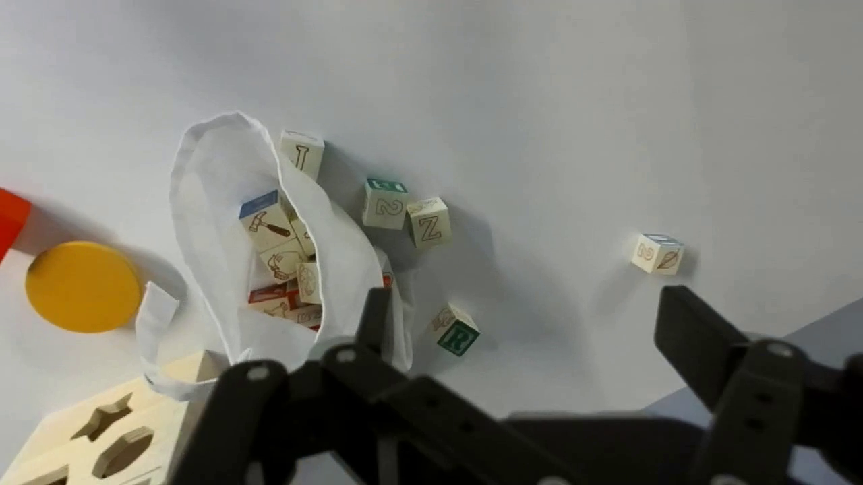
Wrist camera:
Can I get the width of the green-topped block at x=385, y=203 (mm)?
approx. 31 millimetres
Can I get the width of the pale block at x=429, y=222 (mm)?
approx. 33 millimetres
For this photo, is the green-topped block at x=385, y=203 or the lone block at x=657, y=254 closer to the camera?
the green-topped block
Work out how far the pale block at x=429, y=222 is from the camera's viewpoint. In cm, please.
approx. 38.6 centimetres
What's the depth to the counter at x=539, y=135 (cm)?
approx. 41.1 centimetres
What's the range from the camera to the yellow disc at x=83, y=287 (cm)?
approx. 35.6 centimetres
